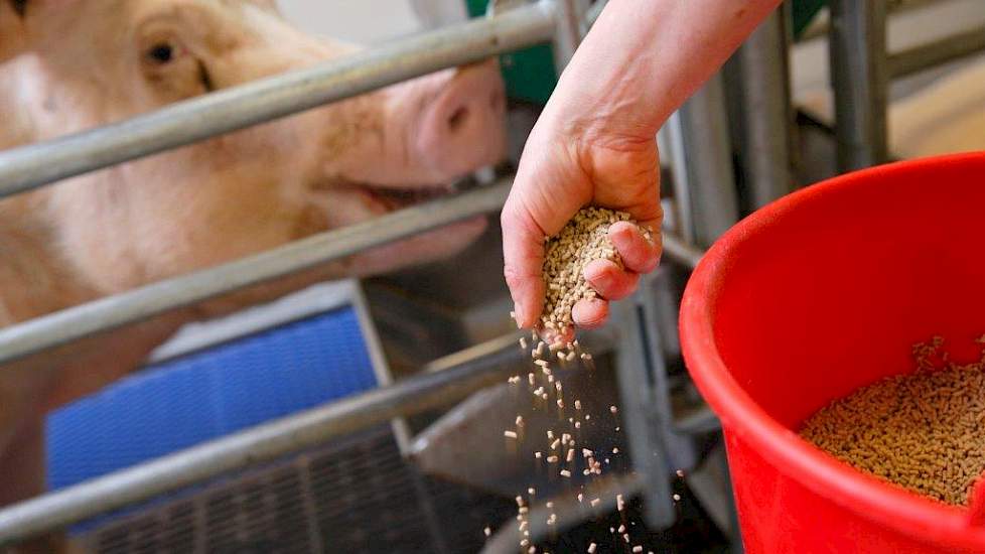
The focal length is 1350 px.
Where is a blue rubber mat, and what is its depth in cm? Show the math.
Location: (209, 395)
Endpoints: (49, 452), (364, 340)
Apparent span = sqrt((364 - 49)^2 + (452 - 340)^2) = 334 px
Actual span ≈ 38.0 cm
Distance = focal length * actual span / apparent span = 1350 * 38.0 / 334 = 153.6 cm
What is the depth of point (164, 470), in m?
0.94
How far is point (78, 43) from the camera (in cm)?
94.3
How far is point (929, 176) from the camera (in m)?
0.68
